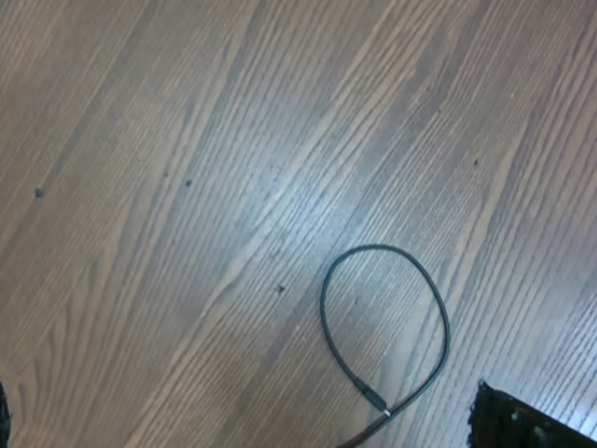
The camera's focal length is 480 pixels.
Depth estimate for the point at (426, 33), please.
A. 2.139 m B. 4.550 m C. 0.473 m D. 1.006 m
C
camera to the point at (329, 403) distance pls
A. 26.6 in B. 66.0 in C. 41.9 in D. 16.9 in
D
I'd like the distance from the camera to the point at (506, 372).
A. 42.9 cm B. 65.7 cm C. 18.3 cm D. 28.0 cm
A
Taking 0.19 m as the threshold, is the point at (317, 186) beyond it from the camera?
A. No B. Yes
B
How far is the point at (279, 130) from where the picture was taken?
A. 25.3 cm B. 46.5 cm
B
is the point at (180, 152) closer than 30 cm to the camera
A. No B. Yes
A
